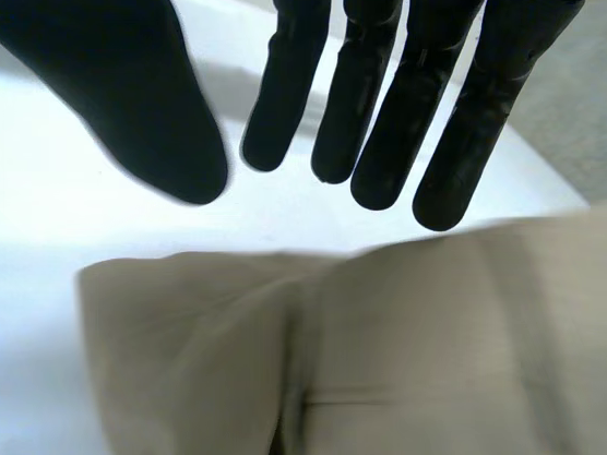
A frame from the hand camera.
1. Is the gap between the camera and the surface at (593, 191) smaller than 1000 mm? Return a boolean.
true
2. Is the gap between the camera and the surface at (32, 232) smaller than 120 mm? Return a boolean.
false
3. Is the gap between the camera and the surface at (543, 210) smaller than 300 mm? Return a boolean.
false
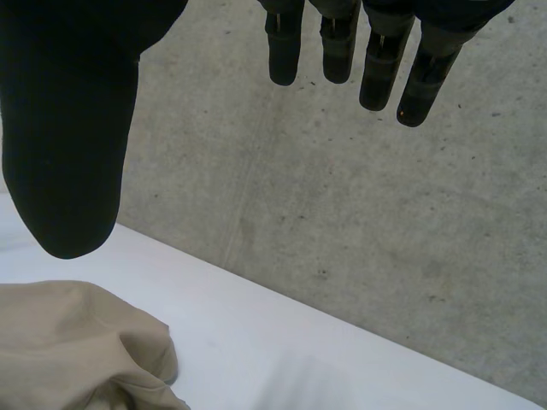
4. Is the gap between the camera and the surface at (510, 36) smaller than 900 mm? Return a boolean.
true
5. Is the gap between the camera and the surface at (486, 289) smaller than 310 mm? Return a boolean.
false
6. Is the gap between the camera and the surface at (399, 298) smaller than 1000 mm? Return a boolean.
true
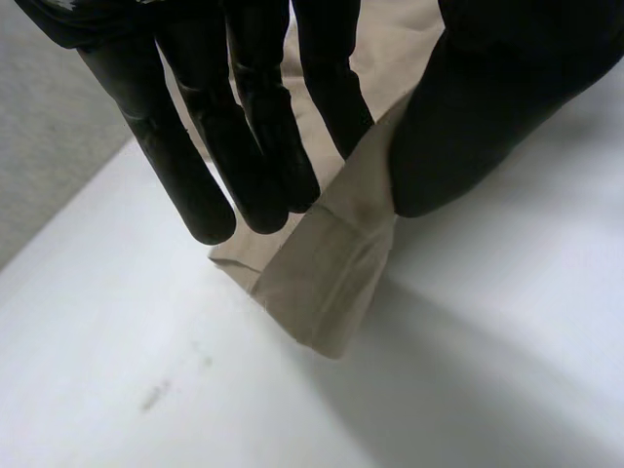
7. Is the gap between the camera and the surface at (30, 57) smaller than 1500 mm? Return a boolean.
true
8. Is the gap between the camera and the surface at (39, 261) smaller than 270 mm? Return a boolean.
false
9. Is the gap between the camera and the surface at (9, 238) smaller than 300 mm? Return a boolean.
false
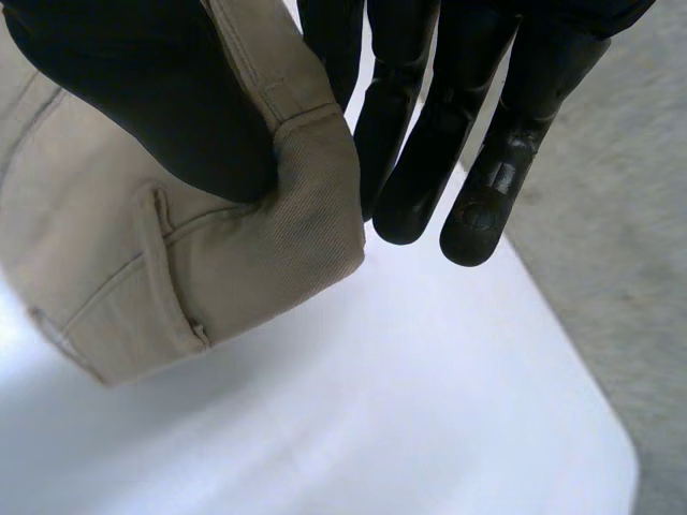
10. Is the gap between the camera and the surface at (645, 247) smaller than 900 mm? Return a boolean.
true
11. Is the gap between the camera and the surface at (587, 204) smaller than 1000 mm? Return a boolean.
true
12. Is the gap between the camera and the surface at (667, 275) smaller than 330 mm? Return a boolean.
false
